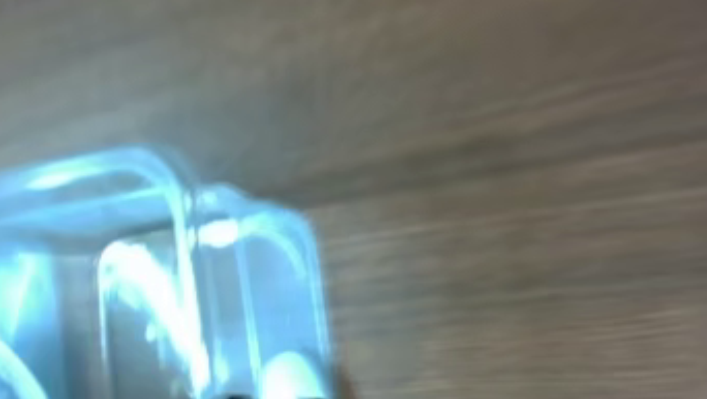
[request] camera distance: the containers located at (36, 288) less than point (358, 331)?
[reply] no
